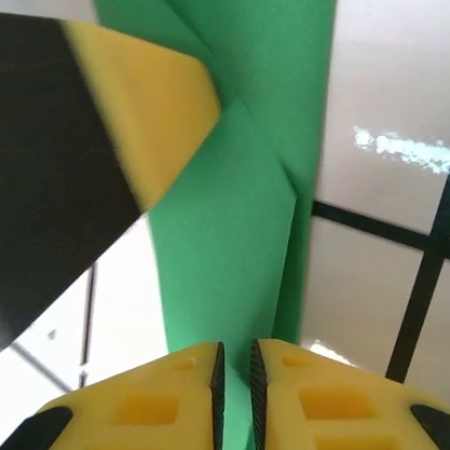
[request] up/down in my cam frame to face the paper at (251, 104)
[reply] up
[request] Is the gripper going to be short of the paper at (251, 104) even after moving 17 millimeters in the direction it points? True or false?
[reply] true
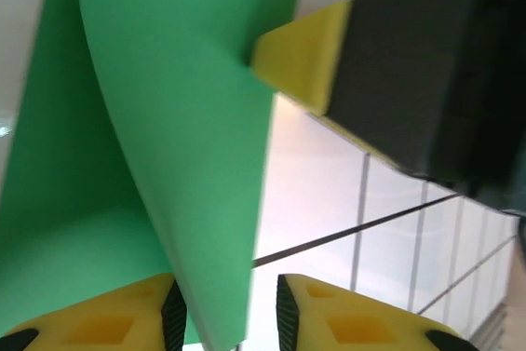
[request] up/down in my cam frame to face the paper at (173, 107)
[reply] up
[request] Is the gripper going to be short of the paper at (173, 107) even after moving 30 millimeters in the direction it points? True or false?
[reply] true
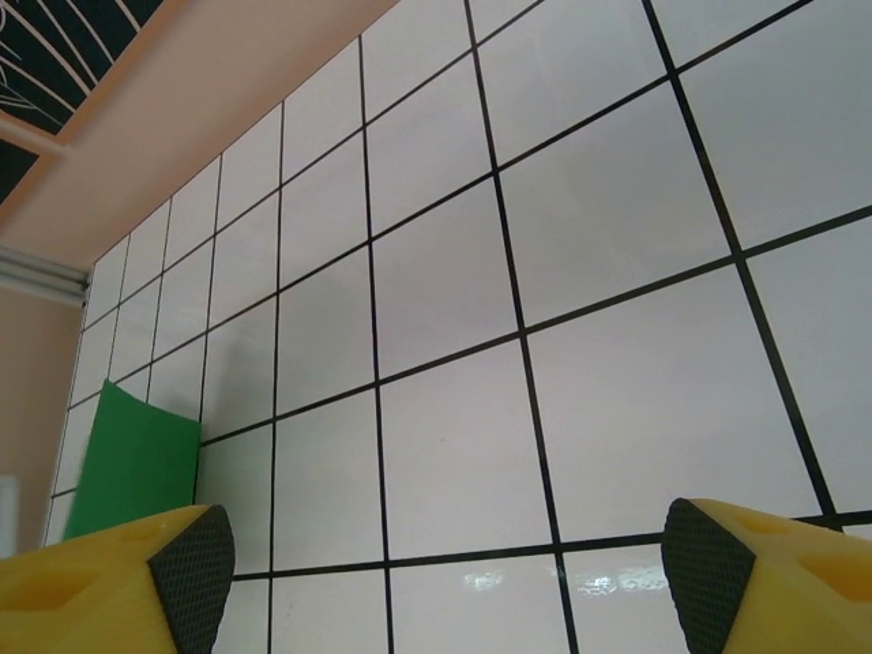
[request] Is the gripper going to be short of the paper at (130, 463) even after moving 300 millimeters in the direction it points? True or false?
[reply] false
